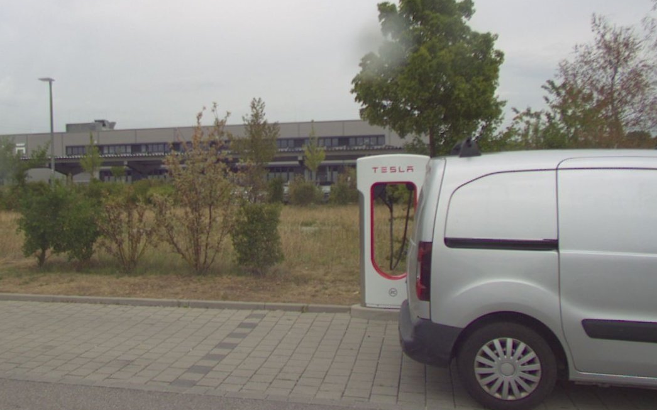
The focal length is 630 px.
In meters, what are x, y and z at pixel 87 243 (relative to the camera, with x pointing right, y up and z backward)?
(-4.16, -0.66, -10.32)

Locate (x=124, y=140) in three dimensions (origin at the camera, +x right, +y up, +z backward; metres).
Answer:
(-24.94, 7.68, -73.84)

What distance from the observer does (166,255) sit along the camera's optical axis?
1101 cm

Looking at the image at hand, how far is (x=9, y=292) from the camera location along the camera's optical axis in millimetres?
8444

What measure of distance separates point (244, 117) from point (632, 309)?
91.7ft

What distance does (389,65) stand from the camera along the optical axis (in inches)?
514

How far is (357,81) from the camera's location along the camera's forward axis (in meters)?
13.2

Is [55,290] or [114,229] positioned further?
[114,229]

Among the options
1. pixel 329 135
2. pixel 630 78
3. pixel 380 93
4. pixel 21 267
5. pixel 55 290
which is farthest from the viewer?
pixel 329 135

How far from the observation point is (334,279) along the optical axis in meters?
9.65

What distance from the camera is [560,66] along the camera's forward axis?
22.5 m

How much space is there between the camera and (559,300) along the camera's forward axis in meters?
4.48

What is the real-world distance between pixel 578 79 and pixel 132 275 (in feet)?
60.4

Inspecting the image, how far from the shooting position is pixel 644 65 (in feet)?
73.6

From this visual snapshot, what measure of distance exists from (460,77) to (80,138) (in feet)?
231

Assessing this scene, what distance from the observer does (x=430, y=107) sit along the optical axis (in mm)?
13839

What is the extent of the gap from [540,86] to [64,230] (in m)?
25.1

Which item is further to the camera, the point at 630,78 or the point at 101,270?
the point at 630,78

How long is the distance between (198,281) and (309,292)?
184 cm

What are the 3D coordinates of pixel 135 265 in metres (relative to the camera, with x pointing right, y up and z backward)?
(-3.33, -1.03, -10.50)

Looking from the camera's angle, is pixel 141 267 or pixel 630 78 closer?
pixel 141 267

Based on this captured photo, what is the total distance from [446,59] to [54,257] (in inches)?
329

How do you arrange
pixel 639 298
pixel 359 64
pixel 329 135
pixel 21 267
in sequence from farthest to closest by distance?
pixel 329 135 → pixel 359 64 → pixel 21 267 → pixel 639 298
